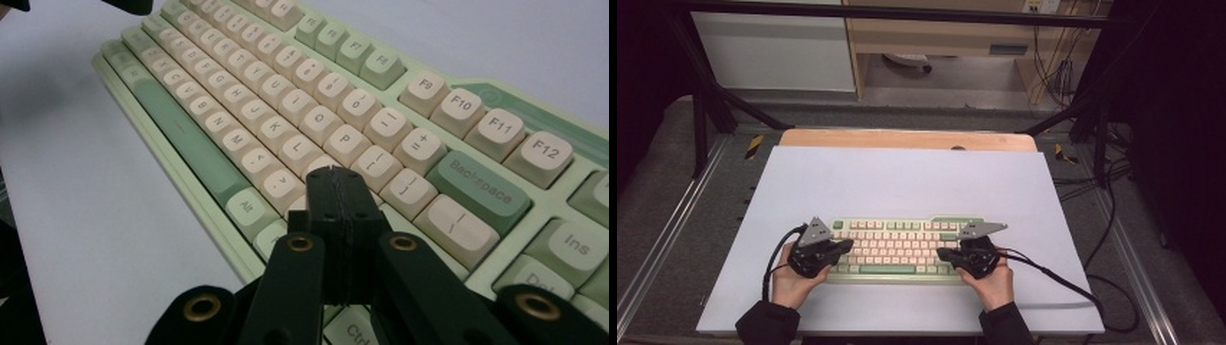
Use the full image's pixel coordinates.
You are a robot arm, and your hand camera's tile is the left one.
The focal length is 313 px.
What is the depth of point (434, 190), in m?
0.130
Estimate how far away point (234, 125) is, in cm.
17.1
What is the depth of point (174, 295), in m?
0.156
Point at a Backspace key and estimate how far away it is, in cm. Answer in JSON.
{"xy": [477, 188], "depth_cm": 12.2}
